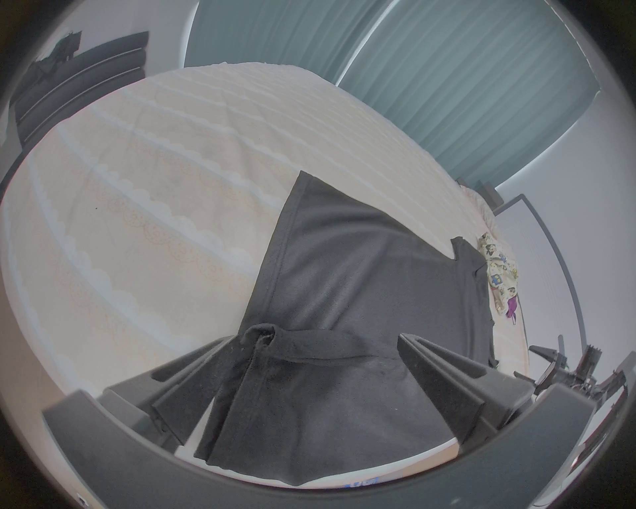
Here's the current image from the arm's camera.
distance from camera to pixel (357, 216)? Tell me briefly.
Answer: The camera is 21.8 cm from pixel (357, 216).
From where this photo was taken, how far away is pixel (372, 118)? Tell me briefly.
Answer: Depth: 65.9 cm.
Depth of pixel (457, 214) from the viewer? Tell me briefly.
Answer: It's 57.2 cm away.
Could you tell me how far apart pixel (290, 296) and pixel (457, 214) really are? Tell me briefly.
Answer: 76.2 cm or so.
Please tell me the depth of pixel (290, 296) as seen from the camera. Tell me briefly.
Answer: Estimated at 13.8 cm.
